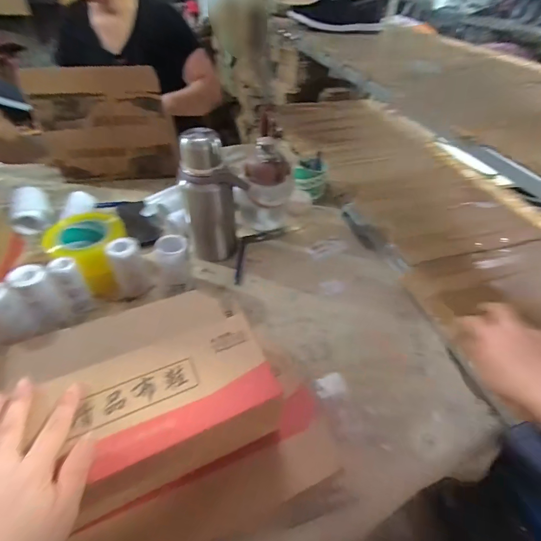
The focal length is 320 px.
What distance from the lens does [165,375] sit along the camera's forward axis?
32.7 cm

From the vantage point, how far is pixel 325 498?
0.400 meters

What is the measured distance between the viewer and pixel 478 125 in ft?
2.542

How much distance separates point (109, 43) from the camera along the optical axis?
1134mm

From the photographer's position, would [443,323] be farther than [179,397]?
Yes

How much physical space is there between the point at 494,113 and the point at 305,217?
494 mm

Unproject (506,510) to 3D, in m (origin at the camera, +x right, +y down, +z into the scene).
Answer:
(0.458, 0.465, 0.596)

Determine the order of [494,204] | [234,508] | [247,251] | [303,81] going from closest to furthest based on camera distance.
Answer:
[234,508], [247,251], [494,204], [303,81]

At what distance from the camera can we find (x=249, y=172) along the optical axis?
66.9 cm

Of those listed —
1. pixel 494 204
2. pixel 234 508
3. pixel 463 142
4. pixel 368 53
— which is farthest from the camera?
pixel 368 53

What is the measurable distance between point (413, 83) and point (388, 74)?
0.345 meters

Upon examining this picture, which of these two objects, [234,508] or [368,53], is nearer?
[234,508]

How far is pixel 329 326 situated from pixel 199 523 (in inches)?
13.29

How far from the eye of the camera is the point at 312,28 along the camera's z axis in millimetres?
1076

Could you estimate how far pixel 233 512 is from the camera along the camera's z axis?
372 millimetres

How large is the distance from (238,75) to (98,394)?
7.937 feet

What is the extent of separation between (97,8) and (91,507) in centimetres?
139.0

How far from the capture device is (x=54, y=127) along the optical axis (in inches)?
33.16

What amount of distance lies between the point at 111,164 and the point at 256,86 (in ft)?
5.366

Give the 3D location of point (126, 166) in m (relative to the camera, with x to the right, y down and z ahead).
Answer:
(-0.409, -0.297, 0.938)

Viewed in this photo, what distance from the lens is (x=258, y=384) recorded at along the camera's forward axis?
33.1cm

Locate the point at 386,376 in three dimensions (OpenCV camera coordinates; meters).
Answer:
(0.190, 0.175, 0.516)

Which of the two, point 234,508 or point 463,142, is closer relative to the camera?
point 234,508
